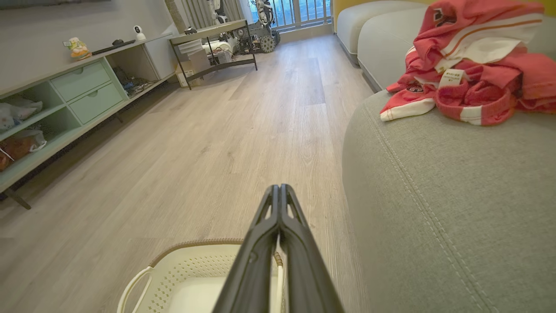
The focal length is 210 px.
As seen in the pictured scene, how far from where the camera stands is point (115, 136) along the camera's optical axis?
159.7 centimetres

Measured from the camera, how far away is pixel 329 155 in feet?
2.96

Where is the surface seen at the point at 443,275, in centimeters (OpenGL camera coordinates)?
(14.6, -10.5, -18.8)

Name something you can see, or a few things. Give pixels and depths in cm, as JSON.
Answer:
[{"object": "pale green low cabinet", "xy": [78, 91], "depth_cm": 131.0}, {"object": "seat", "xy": [447, 208], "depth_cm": 21.7}, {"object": "basket", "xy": [191, 270], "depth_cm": 51.0}, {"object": "metal rack", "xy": [220, 29], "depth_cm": 197.8}]

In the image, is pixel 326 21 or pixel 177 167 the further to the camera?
pixel 326 21

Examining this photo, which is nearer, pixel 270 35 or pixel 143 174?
pixel 143 174

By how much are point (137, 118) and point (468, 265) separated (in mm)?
2181

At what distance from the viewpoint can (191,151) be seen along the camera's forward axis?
1.17 meters

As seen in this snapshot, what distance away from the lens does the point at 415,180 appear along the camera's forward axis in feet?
0.85

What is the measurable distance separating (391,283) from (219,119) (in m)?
1.36

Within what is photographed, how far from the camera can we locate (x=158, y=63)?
201.2cm

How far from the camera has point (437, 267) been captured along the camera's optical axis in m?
0.19

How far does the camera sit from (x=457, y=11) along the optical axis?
0.914 feet

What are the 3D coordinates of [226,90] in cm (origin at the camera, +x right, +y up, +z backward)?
(-45.2, 59.2, -194.5)

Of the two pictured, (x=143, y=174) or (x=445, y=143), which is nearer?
(x=445, y=143)

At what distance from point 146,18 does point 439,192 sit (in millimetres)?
3119

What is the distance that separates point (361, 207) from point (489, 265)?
183mm

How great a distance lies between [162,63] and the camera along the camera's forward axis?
205.5 centimetres
